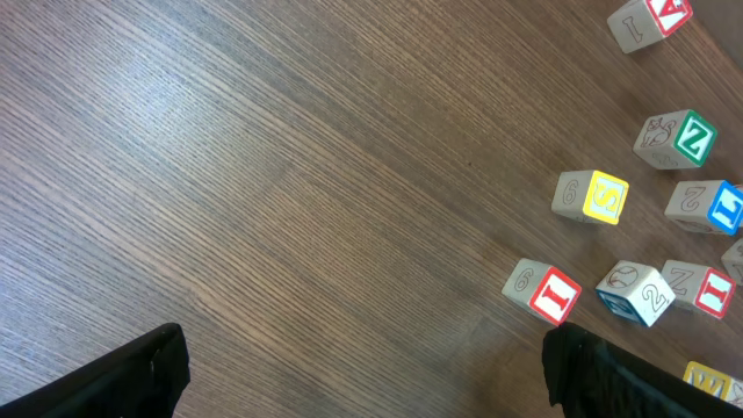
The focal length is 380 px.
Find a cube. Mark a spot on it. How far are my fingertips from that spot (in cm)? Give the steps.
Where the fingertips would meet: pixel (369, 343), depth ≈ 9.5 cm
Cube: pixel (635, 294), depth ≈ 25.2 cm
Ahead = object depth - fingertip depth = 25.2 - 9.5 = 15.7 cm
Right of the fingertips ≈ 17.8 cm
Down from the fingertips ≈ 2.3 cm
Straight-line distance = √(ahead² + right² + down²) = √(15.7² + 17.8² + 2.3²) = 23.8 cm
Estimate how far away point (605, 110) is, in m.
0.278
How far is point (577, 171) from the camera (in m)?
0.255
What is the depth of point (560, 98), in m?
0.269
